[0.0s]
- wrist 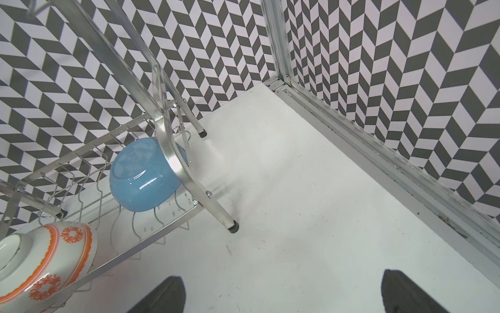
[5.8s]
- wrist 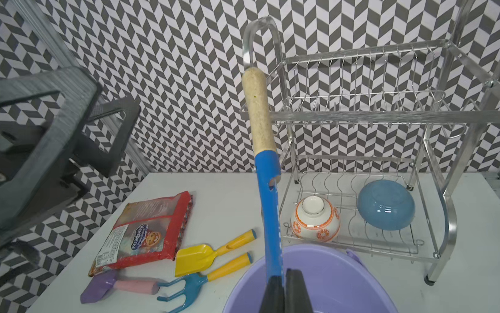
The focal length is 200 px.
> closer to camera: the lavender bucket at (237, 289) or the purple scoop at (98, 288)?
The nearer one is the lavender bucket.
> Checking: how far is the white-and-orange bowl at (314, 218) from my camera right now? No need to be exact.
Depth: 397 mm.
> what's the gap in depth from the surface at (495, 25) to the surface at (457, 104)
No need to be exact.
That's about 86 mm.
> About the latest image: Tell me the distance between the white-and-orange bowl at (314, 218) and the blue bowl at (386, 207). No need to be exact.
Estimated: 143 mm.
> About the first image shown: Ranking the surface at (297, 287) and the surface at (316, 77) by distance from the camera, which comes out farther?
The surface at (316, 77) is more distant.
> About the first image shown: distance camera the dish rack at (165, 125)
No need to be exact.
Its depth is about 223 mm.
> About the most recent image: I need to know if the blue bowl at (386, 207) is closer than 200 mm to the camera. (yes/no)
no
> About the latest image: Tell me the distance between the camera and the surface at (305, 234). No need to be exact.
Roughly 400 mm from the viewpoint.
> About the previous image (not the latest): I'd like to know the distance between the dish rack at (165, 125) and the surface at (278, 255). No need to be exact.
198 mm
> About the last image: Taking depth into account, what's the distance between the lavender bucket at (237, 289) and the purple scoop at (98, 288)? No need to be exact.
I'd say 452 mm.
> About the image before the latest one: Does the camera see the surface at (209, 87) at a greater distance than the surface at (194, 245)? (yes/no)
yes
